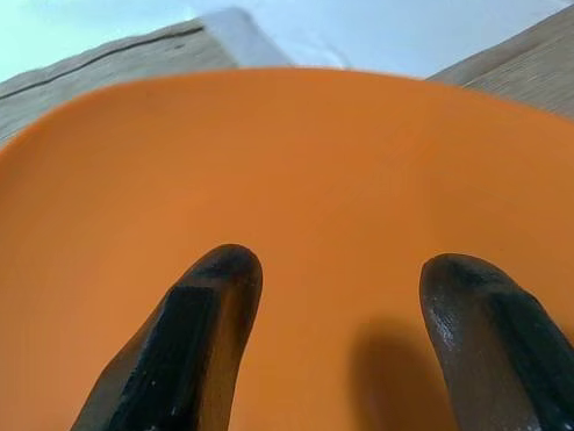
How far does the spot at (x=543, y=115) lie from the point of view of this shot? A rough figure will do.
6 in.
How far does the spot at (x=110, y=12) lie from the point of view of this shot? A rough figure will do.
10 in.
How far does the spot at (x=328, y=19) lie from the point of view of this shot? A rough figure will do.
9 in.
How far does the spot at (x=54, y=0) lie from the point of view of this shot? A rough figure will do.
10 in.
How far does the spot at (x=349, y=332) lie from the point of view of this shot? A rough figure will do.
5 in.
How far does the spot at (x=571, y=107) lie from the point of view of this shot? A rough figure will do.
7 in.
